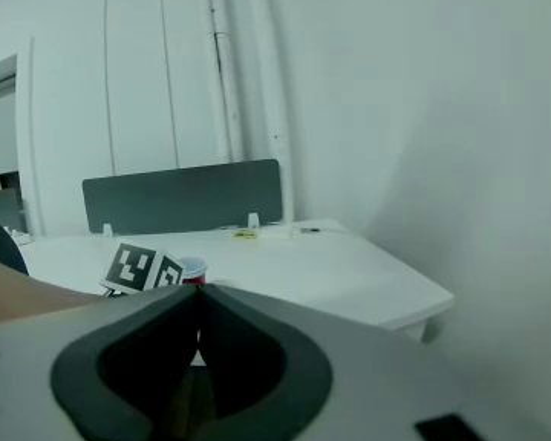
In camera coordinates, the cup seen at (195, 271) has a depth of 40cm.
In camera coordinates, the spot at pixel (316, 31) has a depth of 85cm.
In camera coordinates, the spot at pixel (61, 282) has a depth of 42cm.
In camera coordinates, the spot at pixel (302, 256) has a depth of 64cm.
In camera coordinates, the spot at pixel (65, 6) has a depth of 52cm.
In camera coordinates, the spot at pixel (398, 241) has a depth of 70cm.
